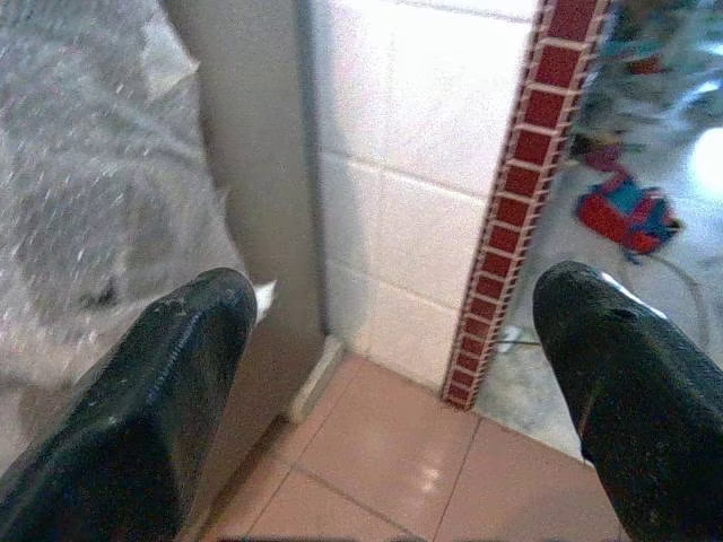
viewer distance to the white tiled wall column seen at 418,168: 66.6cm
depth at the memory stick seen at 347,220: no memory stick in this image
